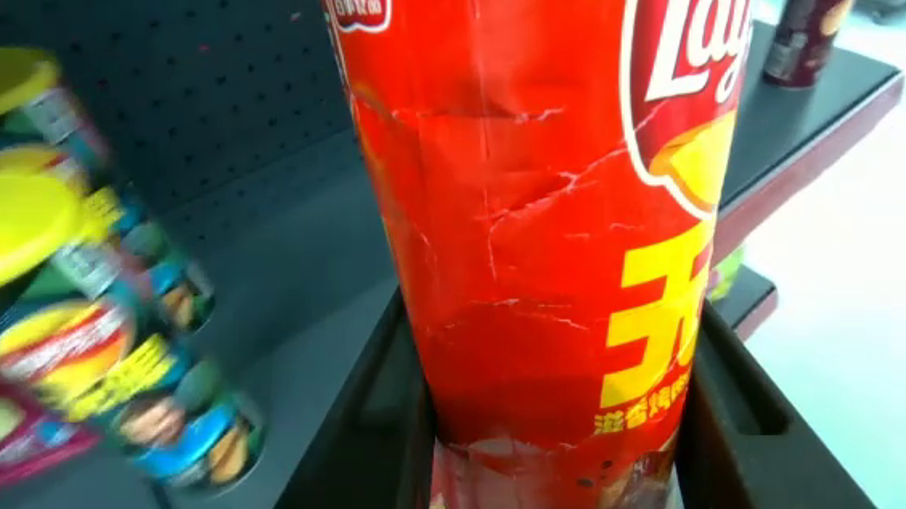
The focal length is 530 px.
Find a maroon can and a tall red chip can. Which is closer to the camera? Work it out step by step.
Maroon can: pixel (800, 40), depth ≈ 59.6 cm
Tall red chip can: pixel (508, 188), depth ≈ 6.3 cm
Depths: 6.3 < 59.6
Answer: tall red chip can
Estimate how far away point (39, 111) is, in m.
0.29
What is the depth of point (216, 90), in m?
0.44
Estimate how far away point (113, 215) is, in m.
0.34
